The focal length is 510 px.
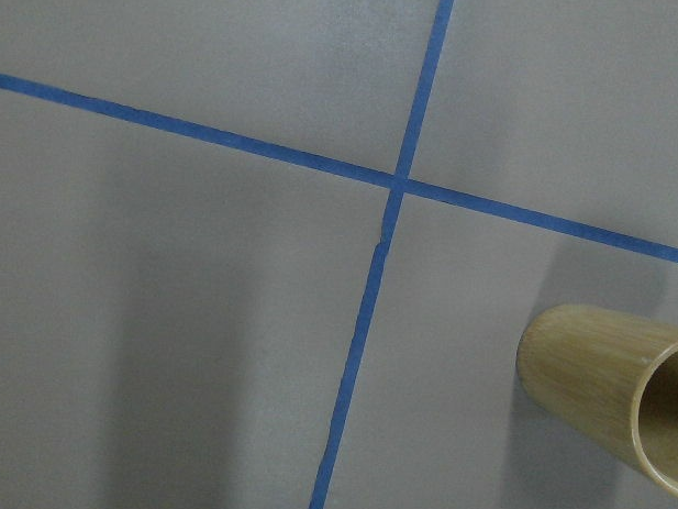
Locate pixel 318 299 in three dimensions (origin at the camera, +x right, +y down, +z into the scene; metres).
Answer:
(-0.015, 0.032, 0.356)

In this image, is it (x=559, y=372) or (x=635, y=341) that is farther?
(x=559, y=372)

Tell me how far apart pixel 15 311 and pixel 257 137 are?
205mm

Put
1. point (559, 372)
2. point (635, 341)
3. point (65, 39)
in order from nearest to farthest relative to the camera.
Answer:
1. point (635, 341)
2. point (559, 372)
3. point (65, 39)

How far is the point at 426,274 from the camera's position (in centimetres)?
35.9

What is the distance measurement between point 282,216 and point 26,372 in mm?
207

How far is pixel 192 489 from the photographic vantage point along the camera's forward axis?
35.7 centimetres

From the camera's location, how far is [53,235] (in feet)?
1.14

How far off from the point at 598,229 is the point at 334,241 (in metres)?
0.19

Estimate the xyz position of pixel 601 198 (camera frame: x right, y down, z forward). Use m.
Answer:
(0.187, -0.040, 0.363)

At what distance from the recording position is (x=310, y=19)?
1.146ft

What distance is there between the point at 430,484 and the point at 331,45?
0.32m

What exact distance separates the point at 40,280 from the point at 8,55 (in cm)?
15.5

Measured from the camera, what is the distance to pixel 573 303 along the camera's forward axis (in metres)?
0.36

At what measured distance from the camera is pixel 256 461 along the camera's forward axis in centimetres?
35.8

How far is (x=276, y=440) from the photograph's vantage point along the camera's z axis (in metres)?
0.36

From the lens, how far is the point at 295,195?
353 mm

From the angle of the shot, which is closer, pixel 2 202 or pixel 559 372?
pixel 559 372

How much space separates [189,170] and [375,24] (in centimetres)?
16.4

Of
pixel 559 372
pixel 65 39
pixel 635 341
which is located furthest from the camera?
pixel 65 39

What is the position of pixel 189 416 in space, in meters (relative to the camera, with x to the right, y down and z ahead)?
(-0.104, 0.113, 0.355)

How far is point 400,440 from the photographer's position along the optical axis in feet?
1.19

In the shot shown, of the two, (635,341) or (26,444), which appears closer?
(635,341)
